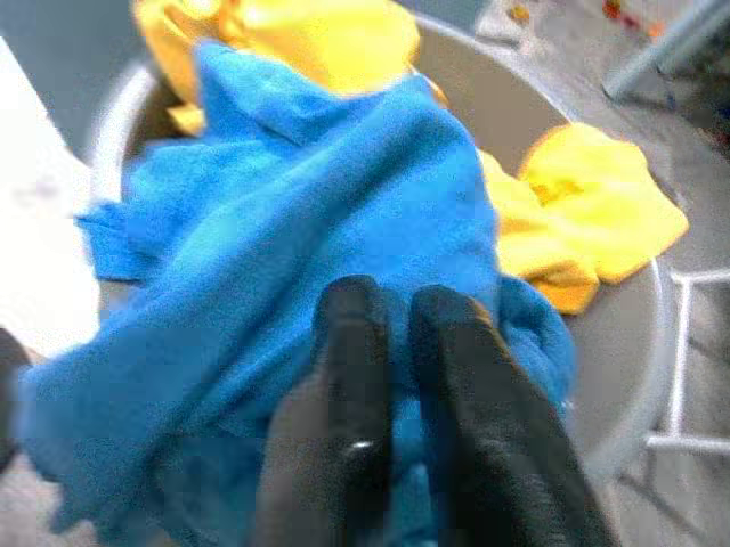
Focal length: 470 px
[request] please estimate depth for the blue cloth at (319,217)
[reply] roughly 4.7 inches
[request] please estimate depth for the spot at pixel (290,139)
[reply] roughly 6.8 inches
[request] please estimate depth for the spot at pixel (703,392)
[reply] roughly 42.8 inches
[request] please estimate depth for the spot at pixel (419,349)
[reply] roughly 3.7 inches
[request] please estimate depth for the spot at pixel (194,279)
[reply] roughly 4.4 inches
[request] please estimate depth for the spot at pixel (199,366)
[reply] roughly 4.6 inches
